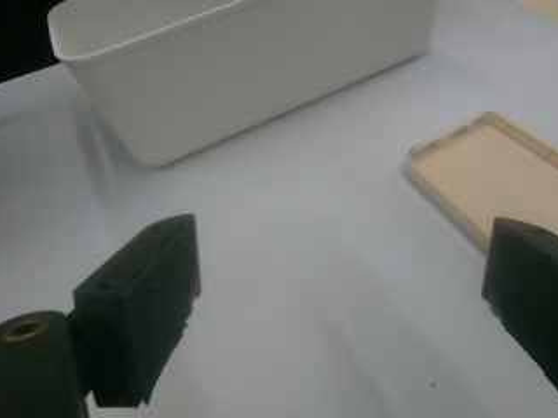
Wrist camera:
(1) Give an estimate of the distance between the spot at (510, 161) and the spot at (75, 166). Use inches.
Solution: 12.3 inches
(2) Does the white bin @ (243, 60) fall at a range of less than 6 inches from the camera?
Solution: no
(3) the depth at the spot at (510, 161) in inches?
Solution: 9.0 inches
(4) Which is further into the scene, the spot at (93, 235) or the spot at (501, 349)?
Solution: the spot at (93, 235)
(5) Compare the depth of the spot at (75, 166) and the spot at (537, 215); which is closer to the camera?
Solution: the spot at (537, 215)
